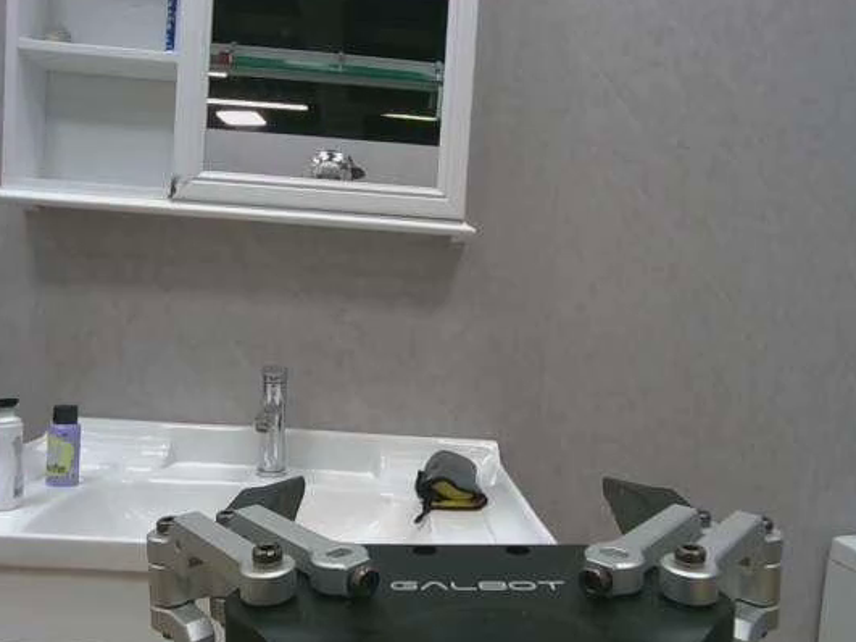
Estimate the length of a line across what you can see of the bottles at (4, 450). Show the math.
Actual span ≈ 15.0 cm
Edges: (4, 399), (4, 510)
Span in pixels = 510 - 399 = 111 px
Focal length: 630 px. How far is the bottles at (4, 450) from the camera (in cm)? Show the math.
Depth = focal length × actual span / span in pixels = 630 × 15.0 / 111 = 85.1 cm
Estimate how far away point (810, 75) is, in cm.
118.2
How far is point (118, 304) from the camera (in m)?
1.140
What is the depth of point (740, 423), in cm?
121.6
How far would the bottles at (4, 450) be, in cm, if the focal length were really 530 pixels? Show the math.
Depth = focal length × actual span / span in pixels = 530 × 15.0 / 111 = 71.6 cm
